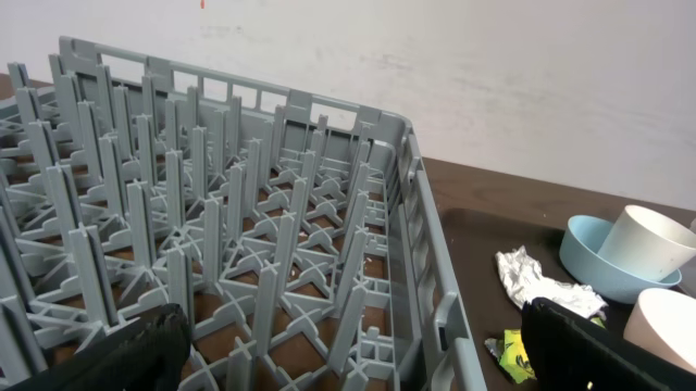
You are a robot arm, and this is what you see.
Forward distance along the gripper's axis, fingertips to the light blue bowl at (620, 286)? Use cm. Round it. Answer: 22
State the lateral offset of the small white cup at (648, 246) with respect to the gripper tips. Use cm. Round it. Positive means right. Answer: 31
you're the gripper. is the grey dish rack at (259, 202) less than 50 centimetres from your fingertips? Answer: yep
In the direction the gripper is pointing, how far off is the small white cup at (648, 246)? Use cm. Round it. Answer: 23
Is the light blue bowl at (620, 286) sitting left or right of the fingertips? Answer: right
